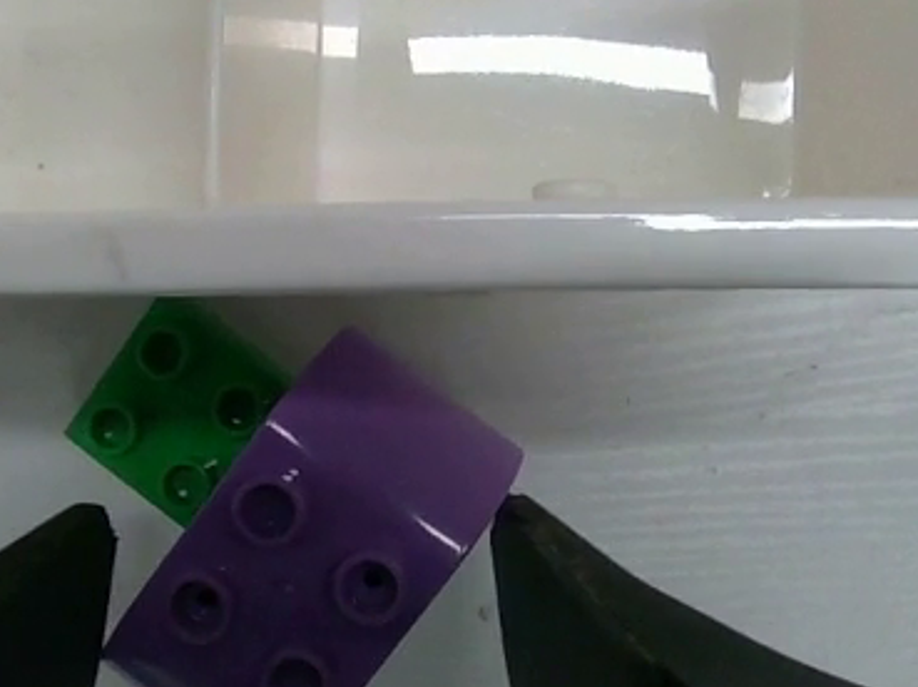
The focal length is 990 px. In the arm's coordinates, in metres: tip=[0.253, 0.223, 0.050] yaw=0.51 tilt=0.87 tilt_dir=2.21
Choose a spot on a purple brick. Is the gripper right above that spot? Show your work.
Purple brick: pixel (366, 486)
Going straight down, the gripper lands at: (301, 520)
Error right in the image ≈ 0.012 m
Error up in the image ≈ 0.007 m
Image right, in the arm's axes = (cos(yaw), sin(yaw)) = (cos(0.51), sin(0.51)) = (0.873, 0.488)
Image up, in the arm's axes = (-sin(yaw), cos(yaw)) = (-0.488, 0.873)
Move = error right × image right + error up × image up = 0.012 × (0.873, 0.488) + 0.007 × (-0.488, 0.873) = (0.007, 0.012) m
New position = tip + move = (0.253, 0.223) + (0.007, 0.012) = (0.260, 0.235) m
Length of the move = √(0.007² + 0.012²) = 0.014 m
Lined up (within 0.02 m)? 0.014 < 0.02, so yes
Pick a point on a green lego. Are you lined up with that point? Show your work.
Green lego: pixel (185, 397)
Going straight down, the gripper lands at: (301, 520)
Error right in the image ≈ -0.024 m
Error up in the image ≈ 0.018 m
Image right, in the arm's axes = (cos(yaw), sin(yaw)) = (cos(0.51), sin(0.51)) = (0.873, 0.488)
Image up, in the arm's axes = (-sin(yaw), cos(yaw)) = (-0.488, 0.873)
Move = error right × image right + error up × image up = -0.024 × (0.873, 0.488) + 0.018 × (-0.488, 0.873) = (-0.030, 0.004) m
New position = tip + move = (0.253, 0.223) + (-0.030, 0.004) = (0.223, 0.227) m
Length of the move = √((-0.030)² + 0.004²) = 0.030 m
Lined up (within 0.02 m)? 0.030 ≥ 0.02, so no
